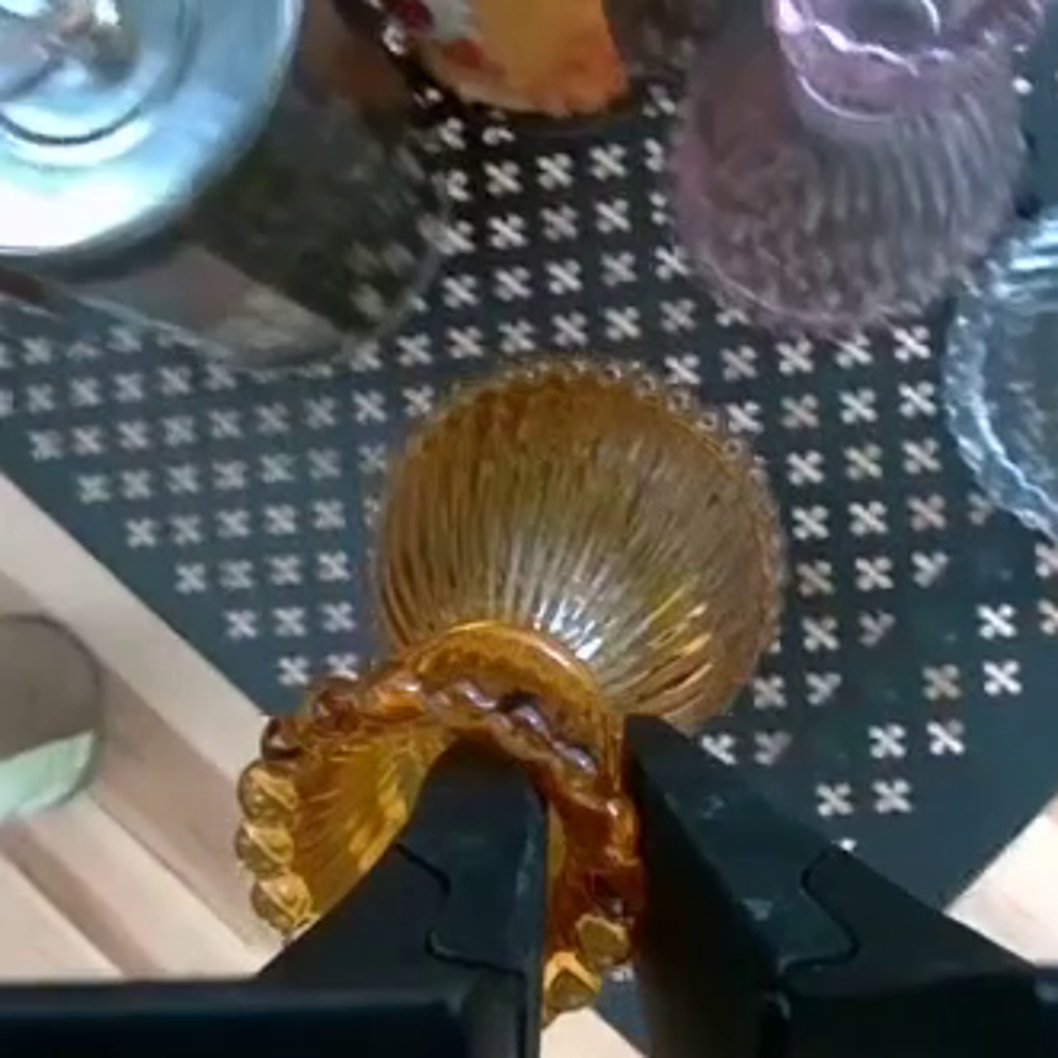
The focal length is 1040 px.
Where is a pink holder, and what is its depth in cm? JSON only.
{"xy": [855, 129], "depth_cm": 15.2}
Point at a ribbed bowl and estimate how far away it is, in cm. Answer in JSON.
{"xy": [576, 548], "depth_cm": 13.1}
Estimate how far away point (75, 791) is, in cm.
38.4
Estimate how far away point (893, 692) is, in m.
0.204
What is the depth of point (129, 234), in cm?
13.9
